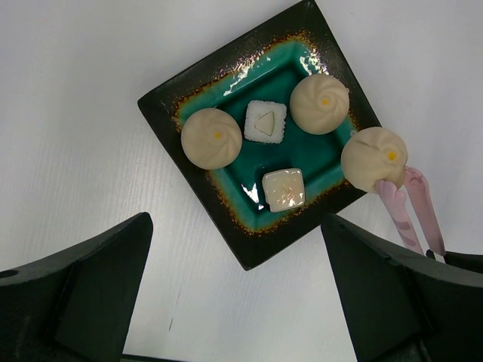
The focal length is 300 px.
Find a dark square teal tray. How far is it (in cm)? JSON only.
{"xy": [262, 64], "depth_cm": 30.0}
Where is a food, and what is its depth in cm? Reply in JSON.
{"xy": [319, 98], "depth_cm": 27.7}
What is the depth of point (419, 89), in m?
0.34
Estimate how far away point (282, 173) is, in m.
0.29
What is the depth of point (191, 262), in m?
0.33
